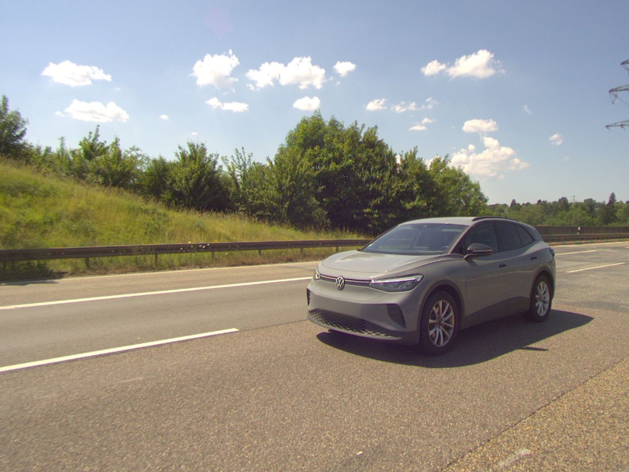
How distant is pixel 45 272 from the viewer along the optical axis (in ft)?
39.2

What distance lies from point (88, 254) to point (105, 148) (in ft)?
47.0

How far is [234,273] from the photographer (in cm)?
1263

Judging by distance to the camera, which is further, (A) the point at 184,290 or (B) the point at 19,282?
(B) the point at 19,282

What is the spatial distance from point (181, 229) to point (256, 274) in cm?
772

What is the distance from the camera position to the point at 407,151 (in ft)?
106

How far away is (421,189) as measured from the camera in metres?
29.5

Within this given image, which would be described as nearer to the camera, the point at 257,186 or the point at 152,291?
the point at 152,291

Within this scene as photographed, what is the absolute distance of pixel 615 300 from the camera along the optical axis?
8483mm

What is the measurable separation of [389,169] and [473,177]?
9297 millimetres

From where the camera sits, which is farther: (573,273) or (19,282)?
(573,273)

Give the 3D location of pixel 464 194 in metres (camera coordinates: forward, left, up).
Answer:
(34.35, -11.87, 3.16)

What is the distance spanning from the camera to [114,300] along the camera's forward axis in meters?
8.31

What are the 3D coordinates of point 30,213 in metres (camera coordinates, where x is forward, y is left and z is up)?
(15.75, 10.21, 0.77)

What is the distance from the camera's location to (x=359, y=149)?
105ft

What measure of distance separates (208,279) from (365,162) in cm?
2046

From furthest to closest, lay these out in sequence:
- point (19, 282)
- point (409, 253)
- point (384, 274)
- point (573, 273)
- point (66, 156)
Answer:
point (66, 156), point (573, 273), point (19, 282), point (409, 253), point (384, 274)

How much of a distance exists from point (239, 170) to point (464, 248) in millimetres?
25013

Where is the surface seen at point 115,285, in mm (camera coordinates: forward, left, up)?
(10251, 4629, -1113)

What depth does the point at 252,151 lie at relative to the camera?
1149 inches

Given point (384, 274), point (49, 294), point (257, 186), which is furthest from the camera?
point (257, 186)

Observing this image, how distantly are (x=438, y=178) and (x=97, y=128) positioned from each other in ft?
73.1

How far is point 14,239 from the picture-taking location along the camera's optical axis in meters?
14.5
